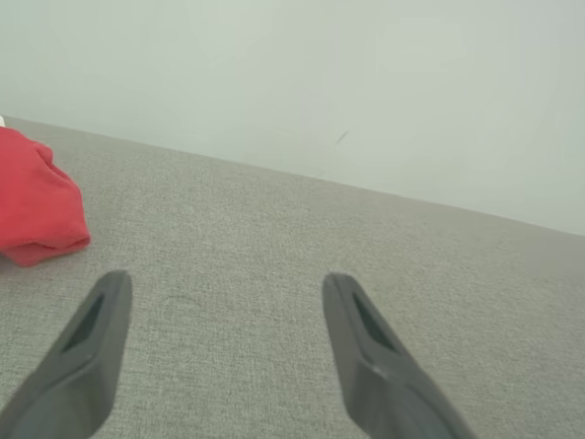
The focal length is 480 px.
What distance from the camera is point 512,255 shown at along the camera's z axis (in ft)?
1.52

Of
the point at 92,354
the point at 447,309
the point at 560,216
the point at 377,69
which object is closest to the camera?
the point at 92,354

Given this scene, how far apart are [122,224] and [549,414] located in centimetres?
28.1

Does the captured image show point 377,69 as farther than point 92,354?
Yes

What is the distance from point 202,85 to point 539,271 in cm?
43.1

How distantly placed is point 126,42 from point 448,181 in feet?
1.60

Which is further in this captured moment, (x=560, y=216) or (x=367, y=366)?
(x=560, y=216)

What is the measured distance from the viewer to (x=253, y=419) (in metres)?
0.21

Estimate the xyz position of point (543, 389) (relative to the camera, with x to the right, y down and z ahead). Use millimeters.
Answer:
(149, 103, 302)

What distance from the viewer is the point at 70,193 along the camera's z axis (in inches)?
10.37

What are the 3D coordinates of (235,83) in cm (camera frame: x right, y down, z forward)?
(-7.4, -17.4, 63.1)

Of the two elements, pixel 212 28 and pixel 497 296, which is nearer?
pixel 497 296

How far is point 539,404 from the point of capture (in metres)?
0.29

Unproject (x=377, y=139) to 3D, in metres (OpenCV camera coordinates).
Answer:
(0.114, -0.108, 0.705)

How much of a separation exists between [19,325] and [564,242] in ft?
1.78

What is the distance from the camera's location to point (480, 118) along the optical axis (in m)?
0.72

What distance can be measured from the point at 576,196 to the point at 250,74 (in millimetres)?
537

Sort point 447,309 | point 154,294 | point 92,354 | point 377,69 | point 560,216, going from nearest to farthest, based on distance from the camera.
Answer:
1. point 92,354
2. point 154,294
3. point 447,309
4. point 377,69
5. point 560,216

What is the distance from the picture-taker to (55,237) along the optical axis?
0.798 ft

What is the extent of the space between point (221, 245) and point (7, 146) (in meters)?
0.14

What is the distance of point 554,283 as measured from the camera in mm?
435

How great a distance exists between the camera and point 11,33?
55.0 cm

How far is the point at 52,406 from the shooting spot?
65 mm
